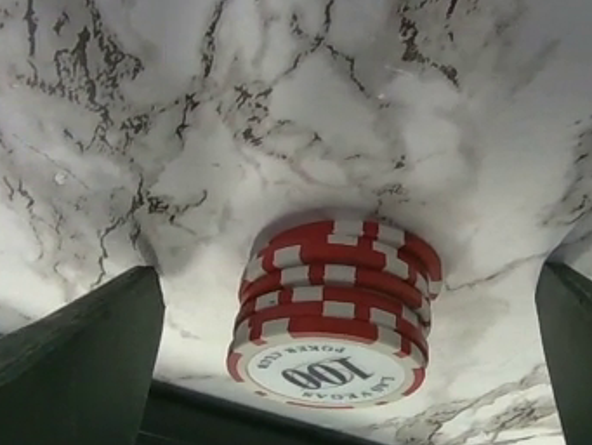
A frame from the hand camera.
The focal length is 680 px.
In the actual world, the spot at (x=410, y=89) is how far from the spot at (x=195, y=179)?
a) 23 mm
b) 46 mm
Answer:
b
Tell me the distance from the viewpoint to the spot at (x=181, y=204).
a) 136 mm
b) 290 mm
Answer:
a
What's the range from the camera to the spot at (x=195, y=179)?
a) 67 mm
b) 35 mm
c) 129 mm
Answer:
c
